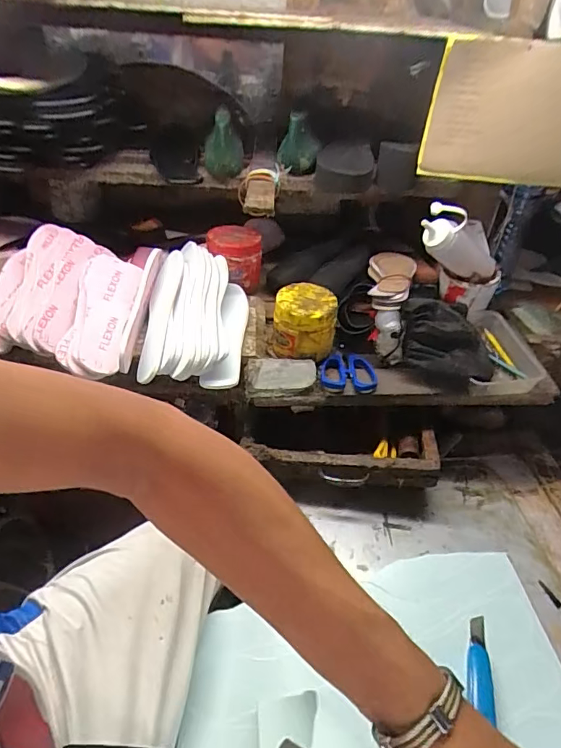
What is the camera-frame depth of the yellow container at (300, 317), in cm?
73.6
